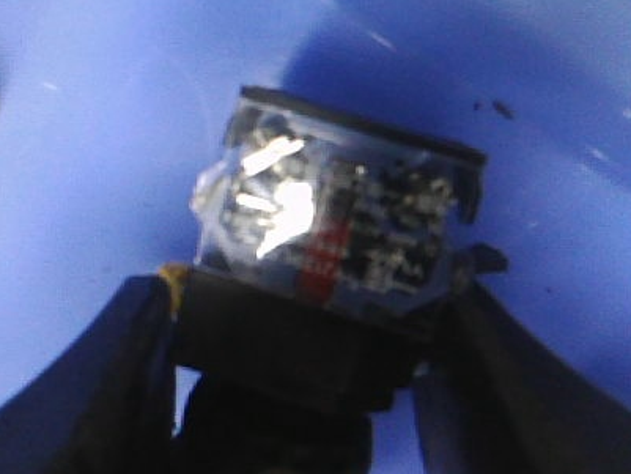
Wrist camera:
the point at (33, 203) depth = 0.154 m
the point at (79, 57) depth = 0.146 m
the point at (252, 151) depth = 0.107 m
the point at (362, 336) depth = 0.107 m
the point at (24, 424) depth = 0.078 m
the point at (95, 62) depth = 0.146 m
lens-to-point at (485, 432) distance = 0.091 m
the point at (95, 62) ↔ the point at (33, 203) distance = 0.032 m
